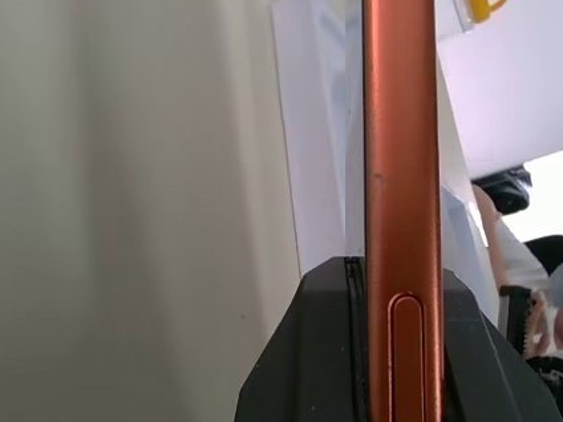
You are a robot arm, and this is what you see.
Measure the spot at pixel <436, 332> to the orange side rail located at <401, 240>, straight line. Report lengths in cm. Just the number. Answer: 1.1
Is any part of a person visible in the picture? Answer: Yes, at the right edge.
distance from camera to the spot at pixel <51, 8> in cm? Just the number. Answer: 12.5
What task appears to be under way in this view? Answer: It isn't clear, but the gripper seems to be held near a pale surface, with no object plainly grasped.
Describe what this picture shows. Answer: A shiny copper-orange bar with a slot-shaped feature runs down the view in front of dark gripper parts, with a plain beige surface on the left and part of a person and white surfaces on the right.
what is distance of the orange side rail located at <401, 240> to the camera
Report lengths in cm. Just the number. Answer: 6.1
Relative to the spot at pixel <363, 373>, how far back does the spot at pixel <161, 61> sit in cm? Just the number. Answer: 9.4
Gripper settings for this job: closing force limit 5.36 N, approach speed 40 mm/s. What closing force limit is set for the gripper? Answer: The closing force limit is 5.36 N.
